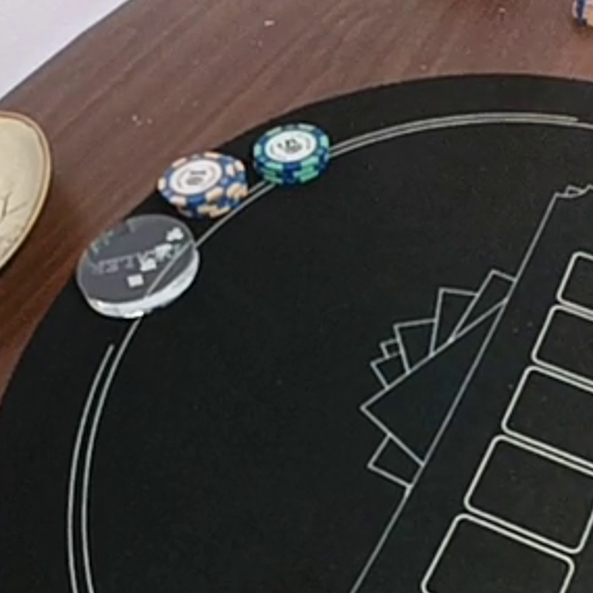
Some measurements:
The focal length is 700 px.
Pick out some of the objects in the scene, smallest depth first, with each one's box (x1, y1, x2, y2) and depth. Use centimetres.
1. poker chip: [75, 214, 200, 318]; 32.9 cm
2. poker chip: [158, 152, 248, 218]; 34.5 cm
3. poker chip: [254, 123, 331, 185]; 35.3 cm

